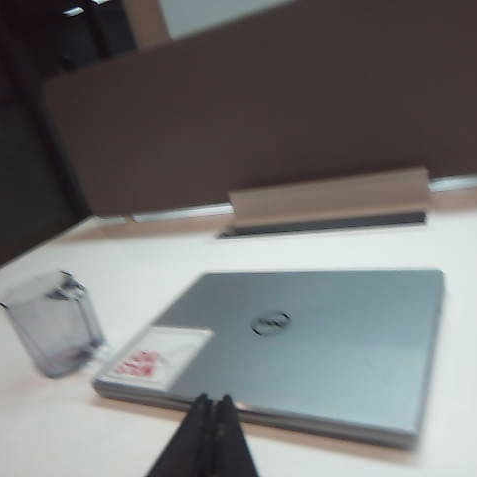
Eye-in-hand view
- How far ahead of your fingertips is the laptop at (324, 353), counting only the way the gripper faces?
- 9.3 inches.
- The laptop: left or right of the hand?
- Right.
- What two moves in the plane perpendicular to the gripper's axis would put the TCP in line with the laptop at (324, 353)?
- Right by 2.6 inches; down by 8.9 inches.
